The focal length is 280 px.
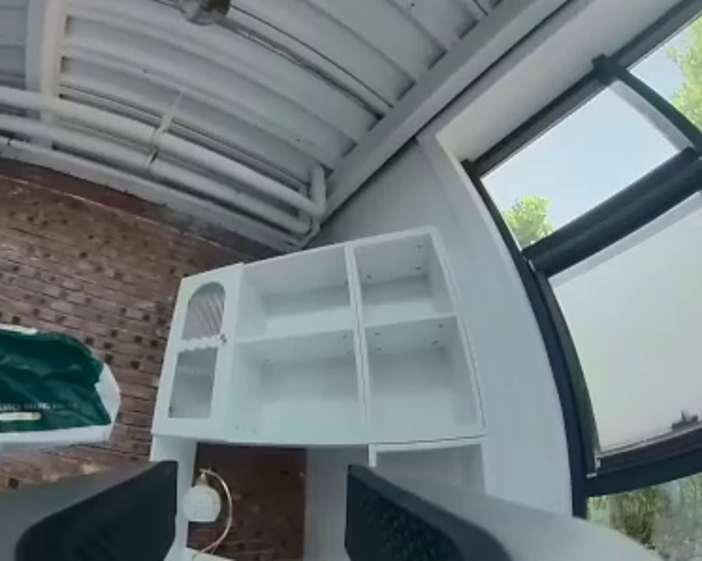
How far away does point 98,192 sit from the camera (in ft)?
3.73

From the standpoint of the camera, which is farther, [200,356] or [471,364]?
[200,356]

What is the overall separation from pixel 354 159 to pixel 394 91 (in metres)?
0.43

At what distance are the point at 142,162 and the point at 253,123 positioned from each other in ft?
2.17

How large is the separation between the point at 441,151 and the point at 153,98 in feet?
4.96

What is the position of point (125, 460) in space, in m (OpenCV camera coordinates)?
(-0.818, 0.678, 0.705)

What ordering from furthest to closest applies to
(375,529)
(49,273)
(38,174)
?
(38,174), (49,273), (375,529)

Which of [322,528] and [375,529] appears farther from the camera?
[322,528]

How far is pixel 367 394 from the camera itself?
2.306 ft

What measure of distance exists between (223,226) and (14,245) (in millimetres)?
1150

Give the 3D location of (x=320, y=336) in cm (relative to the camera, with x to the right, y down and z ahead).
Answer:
(-8.6, 16.5, 84.1)

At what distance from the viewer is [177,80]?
1.18 meters

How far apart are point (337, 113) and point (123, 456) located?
6.516 feet

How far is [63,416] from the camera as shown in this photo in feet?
0.40

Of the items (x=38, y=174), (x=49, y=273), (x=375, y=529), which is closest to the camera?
(x=375, y=529)

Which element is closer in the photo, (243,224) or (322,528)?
(322,528)

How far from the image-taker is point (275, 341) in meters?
0.85

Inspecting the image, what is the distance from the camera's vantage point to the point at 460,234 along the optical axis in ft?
3.77

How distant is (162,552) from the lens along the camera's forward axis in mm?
53

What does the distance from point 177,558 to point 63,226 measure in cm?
155.6

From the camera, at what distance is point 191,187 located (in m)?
1.31

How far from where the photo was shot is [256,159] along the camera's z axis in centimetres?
168.9

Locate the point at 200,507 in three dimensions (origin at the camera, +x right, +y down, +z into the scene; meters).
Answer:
(-0.423, 0.703, 0.619)
